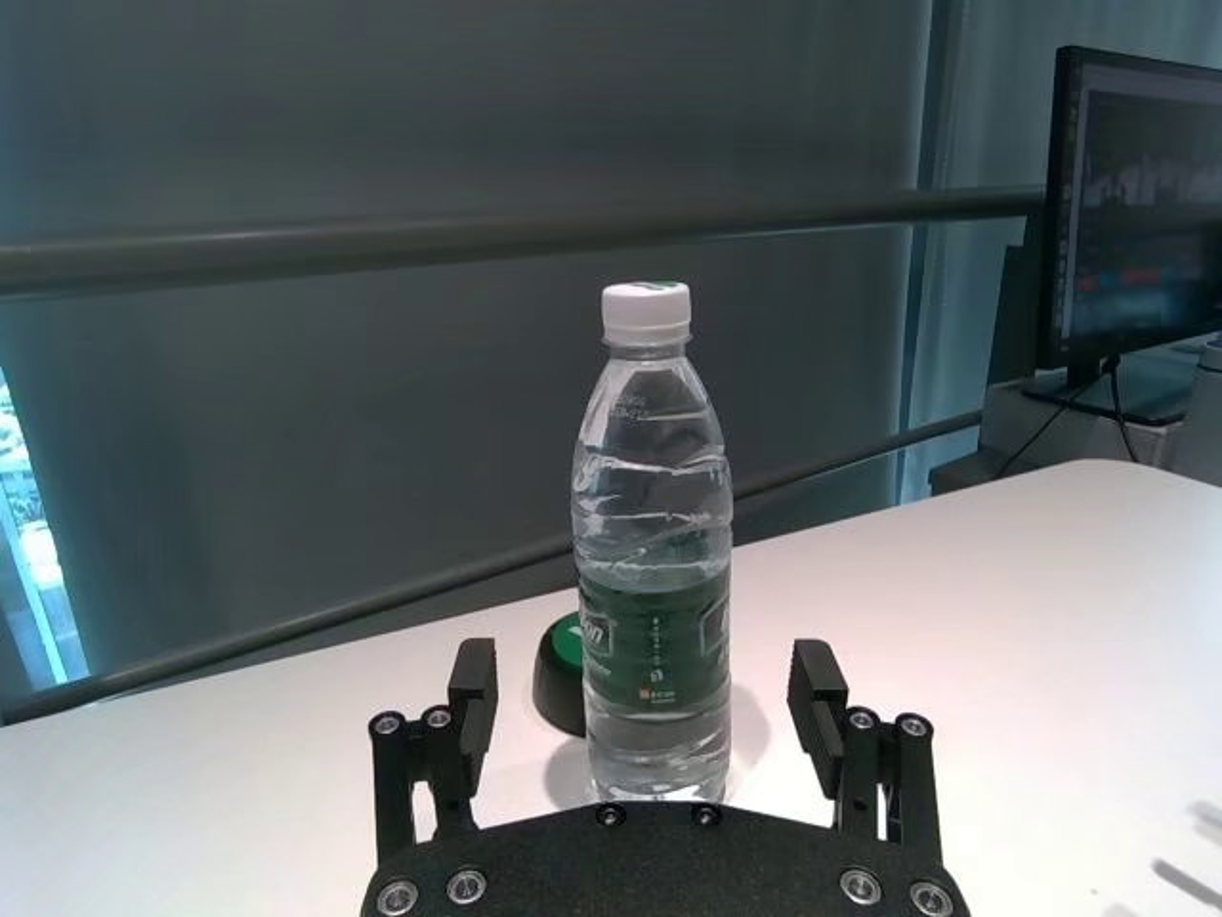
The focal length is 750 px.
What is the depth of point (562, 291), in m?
0.999
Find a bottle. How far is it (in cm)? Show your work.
Location: (652, 469)
Edge pixels: (573, 541), (730, 541)
Apparent size = 730 - 573 = 157 px
Physical size ≈ 6.1 cm
Depth = focal length * physical size / apparent size = 750 * 6.1 / 157 = 29.1 cm
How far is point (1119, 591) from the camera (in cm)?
49.6
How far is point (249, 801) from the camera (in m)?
0.347
